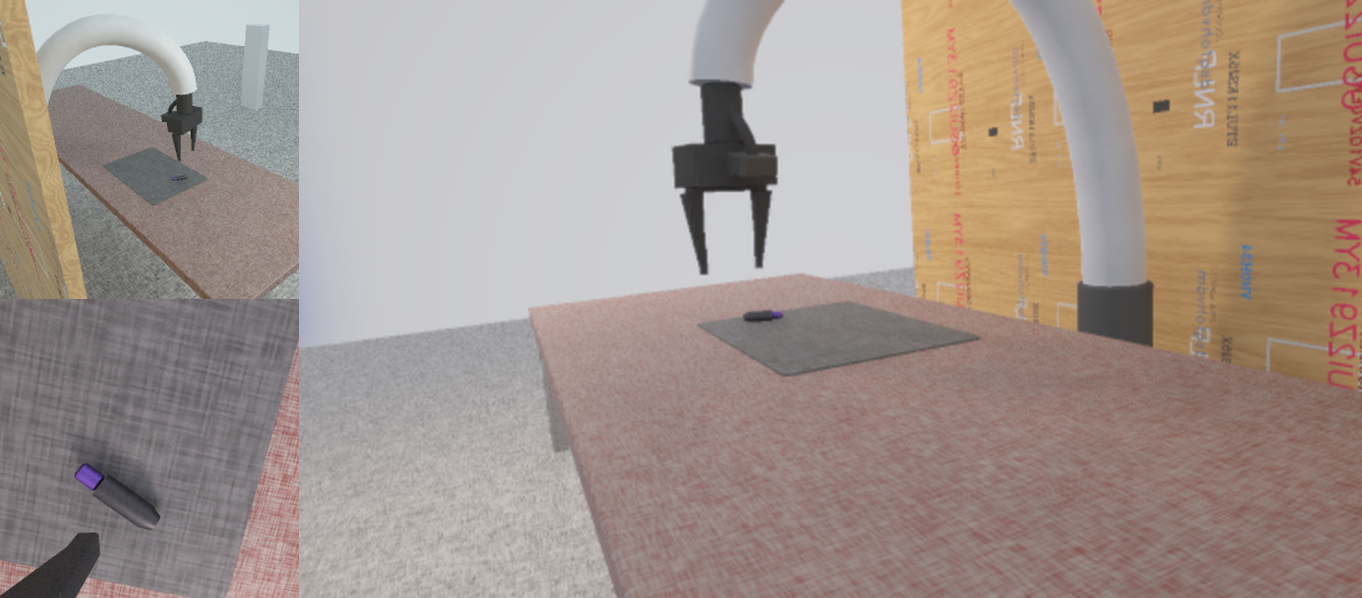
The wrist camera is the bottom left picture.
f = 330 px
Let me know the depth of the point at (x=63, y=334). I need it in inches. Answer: about 7.0 inches
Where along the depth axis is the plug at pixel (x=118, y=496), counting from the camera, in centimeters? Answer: about 17.7 centimeters
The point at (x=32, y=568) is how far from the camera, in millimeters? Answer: about 208 millimeters
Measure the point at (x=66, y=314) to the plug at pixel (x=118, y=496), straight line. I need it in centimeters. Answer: about 9.7 centimeters
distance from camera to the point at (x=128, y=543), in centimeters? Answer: about 19.6 centimeters
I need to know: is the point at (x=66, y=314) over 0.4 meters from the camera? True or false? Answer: false
